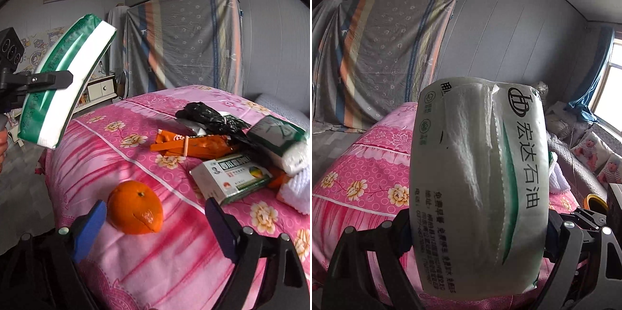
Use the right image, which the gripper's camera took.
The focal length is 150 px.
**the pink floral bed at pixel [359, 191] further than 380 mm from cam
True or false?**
false

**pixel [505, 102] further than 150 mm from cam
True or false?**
false

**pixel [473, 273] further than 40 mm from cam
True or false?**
true

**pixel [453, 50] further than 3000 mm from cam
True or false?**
false

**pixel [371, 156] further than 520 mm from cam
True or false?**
false

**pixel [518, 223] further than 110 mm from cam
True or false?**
false

